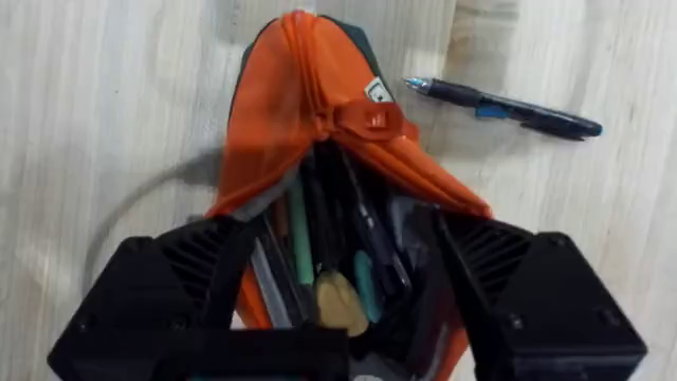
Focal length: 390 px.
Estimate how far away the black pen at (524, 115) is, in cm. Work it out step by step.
True size ≈ 14.0 cm
Endpoints: (406, 83), (597, 135)
Size in the image = √((597 − 406)² + (135 − 83)²) = 198 px
Distance from the camera = focal length × true size / size in the image = 390 × 14.0 / 198 = 27.6 cm
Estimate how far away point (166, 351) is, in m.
0.10
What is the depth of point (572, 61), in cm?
27.1
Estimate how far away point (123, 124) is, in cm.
23.9
